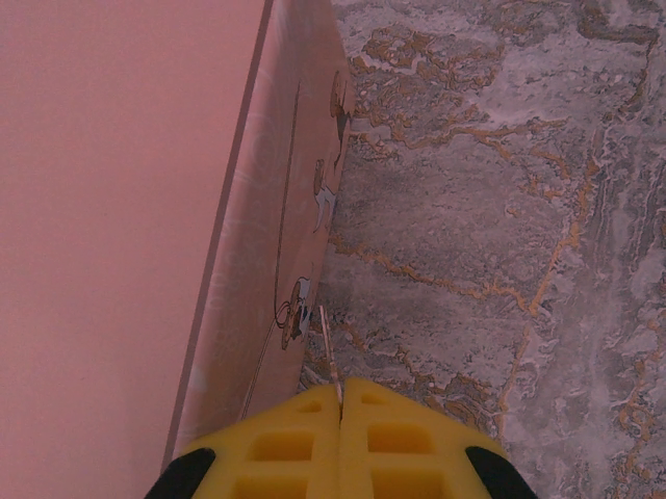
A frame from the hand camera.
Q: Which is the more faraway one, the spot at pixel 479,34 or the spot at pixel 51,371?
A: The spot at pixel 479,34 is further.
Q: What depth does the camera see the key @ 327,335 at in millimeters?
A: The camera is 147 millimetres from the key @ 327,335.
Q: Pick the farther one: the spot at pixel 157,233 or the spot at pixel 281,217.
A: The spot at pixel 281,217 is further away.
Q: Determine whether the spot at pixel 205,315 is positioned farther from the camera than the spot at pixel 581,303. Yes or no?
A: No
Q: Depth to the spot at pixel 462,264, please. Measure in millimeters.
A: Around 142 millimetres.
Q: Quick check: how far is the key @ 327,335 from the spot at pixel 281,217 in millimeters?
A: Just about 69 millimetres.
